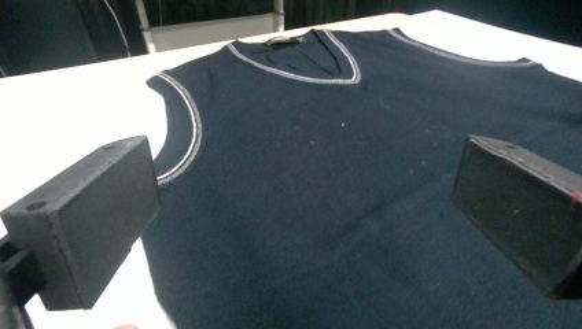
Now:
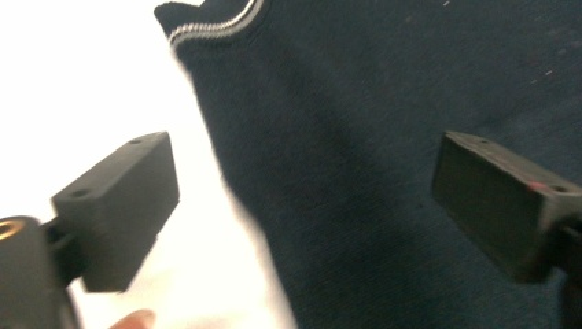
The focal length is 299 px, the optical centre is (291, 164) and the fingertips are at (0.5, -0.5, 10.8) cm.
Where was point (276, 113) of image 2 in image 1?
[200, 234]
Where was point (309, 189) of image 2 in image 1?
[222, 291]
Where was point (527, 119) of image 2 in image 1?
[405, 203]
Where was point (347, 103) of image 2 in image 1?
[256, 216]
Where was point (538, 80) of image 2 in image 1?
[415, 169]
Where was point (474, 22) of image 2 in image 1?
[364, 135]
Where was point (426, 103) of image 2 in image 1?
[323, 205]
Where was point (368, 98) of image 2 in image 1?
[275, 209]
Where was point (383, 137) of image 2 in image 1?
[283, 239]
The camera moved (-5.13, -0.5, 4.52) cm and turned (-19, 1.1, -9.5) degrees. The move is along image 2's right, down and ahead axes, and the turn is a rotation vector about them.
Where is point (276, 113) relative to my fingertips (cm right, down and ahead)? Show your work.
Same point in image 1: (200, 234)
Lens distortion: small
Corrected for the turn = (200, 234) rotated by (19, -1.1, 9.5) degrees = (193, 118)
Shift in x = 193 - 276 = -83 px
Pixels from centre = 193 - 291 = -98 px
Depth = (focal length * move right - pixels from centre * move ahead) / shift = (299 * (-5.13) - (-98) * 4.52) / (-83) = (-1533.87 - (-442.96)) / (-83) = -1090.91 / (-83) = 13.1 cm
Right of the camera = (x - centre x) * depth / focal length = (276 - 291) * 13.1 / 299 = -0.7 cm
Down from the camera = (y - centre y) * depth / focal length = (113 - 164) * 13.1 / 299 = -2.2 cm
From the fingertips = (right, down, depth) - fingertips = (-0.7, -2.2, 13.1) - (0.5, -0.5, 10.8) = (-1.2, -1.7, 2.3) cm
Between the fingers? no
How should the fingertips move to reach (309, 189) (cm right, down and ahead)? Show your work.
Same point in image 1: (222, 291)
Lens distortion: small
Corrected for the turn = (222, 291) rotated by (19, -1.1, 9.5) degrees = (210, 173)
Shift in x = 210 - 309 = -99 px
Pixels from centre = 210 - 291 = -81 px
Depth = (focal length * move right - pixels from centre * move ahead) / shift = (299 * (-5.13) - (-81) * 4.52) / (-99) = (-1533.87 - (-366.12)) / (-99) = -1167.75 / (-99) = 11.8 cm
Right of the camera = (x - centre x) * depth / focal length = (309 - 291) * 11.8 / 299 = 0.7 cm
Down from the camera = (y - centre y) * depth / focal length = (189 - 164) * 11.8 / 299 = 1.0 cm
From the fingertips = (right, down, depth) - fingertips = (0.7, 1.0, 11.8) - (0.5, -0.5, 10.8) = (0.2, 1.5, 1.0) cm
Between the fingers? maybe
